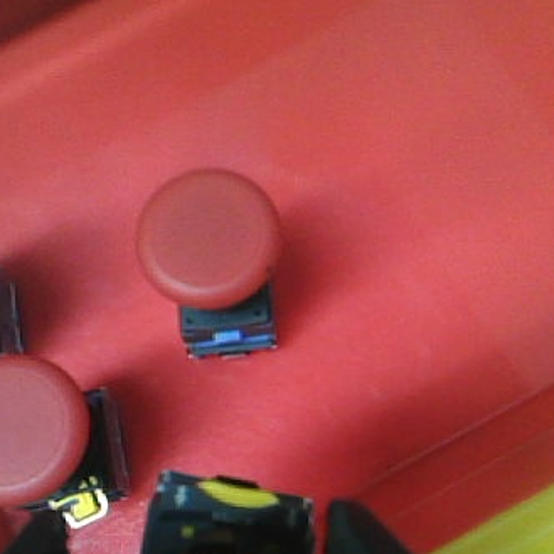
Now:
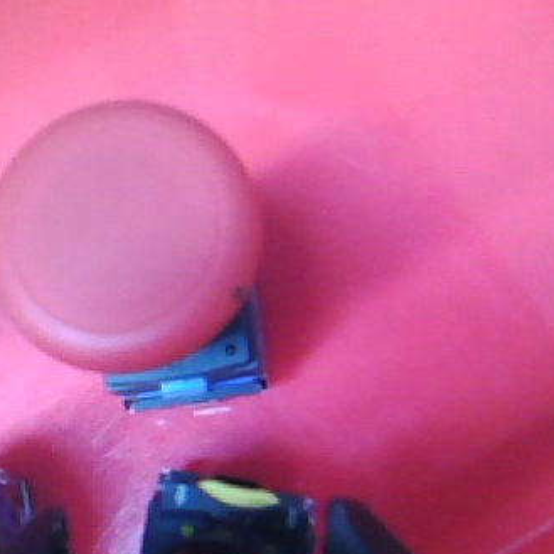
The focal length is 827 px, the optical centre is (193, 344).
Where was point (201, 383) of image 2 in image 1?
[237, 335]
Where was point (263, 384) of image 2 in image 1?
[274, 342]
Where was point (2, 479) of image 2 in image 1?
[106, 394]
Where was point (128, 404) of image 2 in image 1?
[189, 351]
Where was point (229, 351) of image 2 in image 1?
[256, 313]
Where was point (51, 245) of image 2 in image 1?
[170, 240]
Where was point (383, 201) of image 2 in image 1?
[354, 235]
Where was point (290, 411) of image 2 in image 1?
[289, 365]
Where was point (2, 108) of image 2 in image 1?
[109, 164]
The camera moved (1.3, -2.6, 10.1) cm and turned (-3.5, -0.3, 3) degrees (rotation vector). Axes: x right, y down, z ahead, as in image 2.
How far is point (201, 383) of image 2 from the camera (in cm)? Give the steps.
Same point in image 1: (237, 335)
Lens distortion: small
With the camera's turn undone = (237, 335) rotated by (3.5, 0.3, -3) degrees = (240, 282)
Disparity in y = 282 - 383 = -101 px
Pixels from centre = 282 - 344 = -62 px
Depth = (focal length * move down - pixels from centre * move ahead) / disparity = (827 * (-2.6) - (-62) * 10.1) / (-101) = (-2150.2 - (-626.2)) / (-101) = -1524 / (-101) = 15.1 cm
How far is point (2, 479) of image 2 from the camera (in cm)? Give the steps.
Same point in image 1: (106, 394)
Lens distortion: small
With the camera's turn undone = (106, 394) rotated by (3.5, 0.3, -3) degrees = (112, 348)
Disparity in y = 348 - 479 = -131 px
Pixels from centre = 348 - 344 = 4 px
Depth = (focal length * move down - pixels from centre * move ahead) / disparity = (827 * (-2.6) - 4 * 10.1) / (-131) = (-2150.2 - 40.4) / (-131) = -2190.6 / (-131) = 16.7 cm
